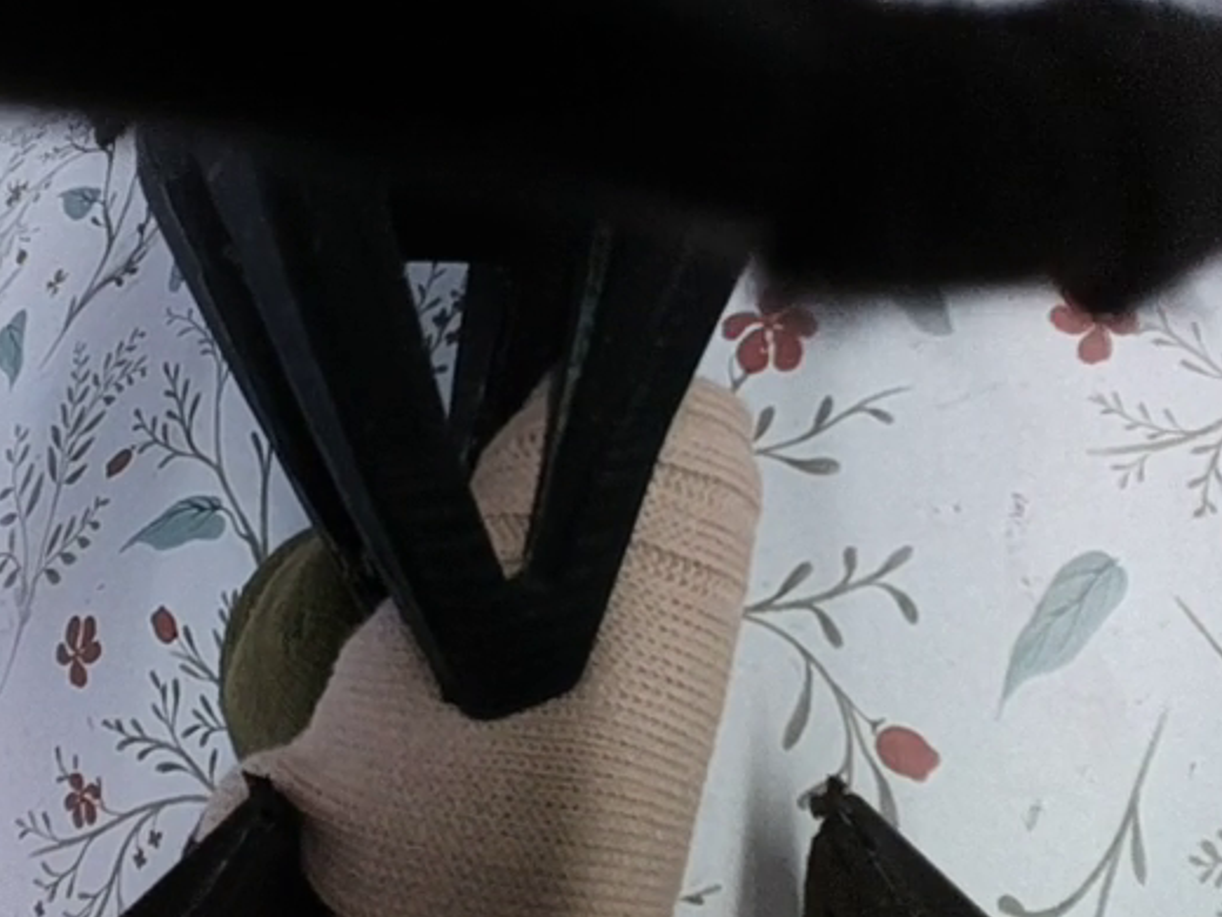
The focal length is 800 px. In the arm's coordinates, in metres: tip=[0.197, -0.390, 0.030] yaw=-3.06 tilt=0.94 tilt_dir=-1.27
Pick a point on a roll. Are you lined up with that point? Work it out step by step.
Roll: pixel (558, 821)
Spot straight below the gripper: (552, 838)
Gap right in the image ≈ 0.004 m
Gap up in the image ≈ 0.003 m
Image right, in the arm's axes = (cos(yaw), sin(yaw)) = (cos(-3.06), sin(-3.06)) = (-0.997, -0.082)
Image up, in the arm's axes = (-sin(yaw), cos(yaw)) = (0.082, -0.997)
Move = gap right × image right + gap up × image up = 0.004 × (-0.997, -0.082) + 0.003 × (0.082, -0.997) = (-0.004, -0.003) m
Target = tip + move = (0.197, -0.390) + (-0.004, -0.003) = (0.193, -0.393) m
Distance to move = √((-0.004)² + (-0.003)²) = 0.005 m
Lined up (within 0.02 m)? 0.005 < 0.02, so yes
